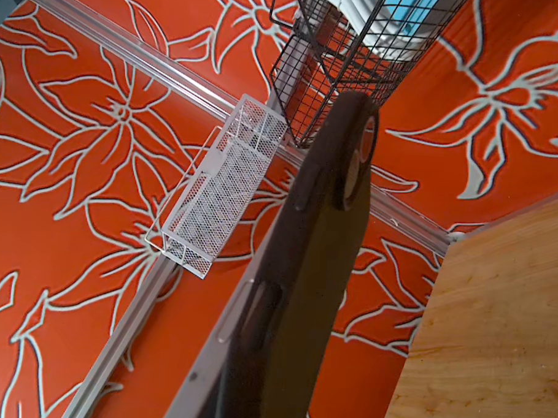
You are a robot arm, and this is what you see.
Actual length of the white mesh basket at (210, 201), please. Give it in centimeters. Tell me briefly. Estimated 27.6 cm.
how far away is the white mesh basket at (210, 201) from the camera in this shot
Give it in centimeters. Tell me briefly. Looks like 67.1 cm.
